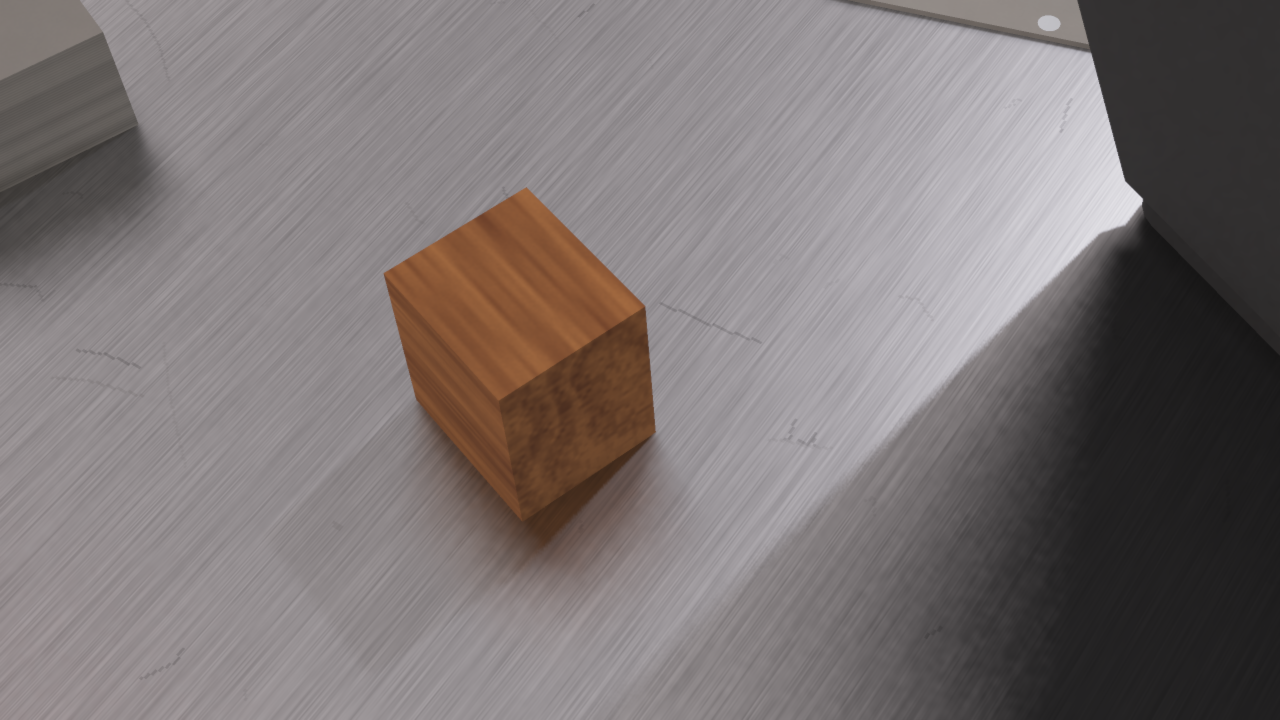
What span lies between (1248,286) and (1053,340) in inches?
1.56

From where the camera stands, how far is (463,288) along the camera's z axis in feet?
1.152

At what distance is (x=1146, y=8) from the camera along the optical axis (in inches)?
12.28

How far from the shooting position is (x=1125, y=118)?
367mm

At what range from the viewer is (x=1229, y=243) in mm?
361

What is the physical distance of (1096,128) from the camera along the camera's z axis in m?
0.421

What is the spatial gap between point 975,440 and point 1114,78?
0.243 feet

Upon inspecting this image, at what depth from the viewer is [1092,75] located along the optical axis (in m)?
0.430

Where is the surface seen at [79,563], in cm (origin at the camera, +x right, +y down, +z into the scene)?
(-10.8, 3.9, 36.9)

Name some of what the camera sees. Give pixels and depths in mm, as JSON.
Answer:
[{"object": "block", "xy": [525, 351], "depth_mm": 342}]

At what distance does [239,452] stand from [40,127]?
9.5 cm

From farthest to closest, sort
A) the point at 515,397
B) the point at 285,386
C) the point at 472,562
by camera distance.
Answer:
the point at 285,386, the point at 472,562, the point at 515,397

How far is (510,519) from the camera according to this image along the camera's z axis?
1.213 ft

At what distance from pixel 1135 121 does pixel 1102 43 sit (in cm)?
2.2

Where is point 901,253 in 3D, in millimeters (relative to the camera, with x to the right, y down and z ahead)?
(55, -22, 403)

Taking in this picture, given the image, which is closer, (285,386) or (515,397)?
(515,397)

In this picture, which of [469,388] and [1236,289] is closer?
[469,388]

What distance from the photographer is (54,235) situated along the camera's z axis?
16.47 inches
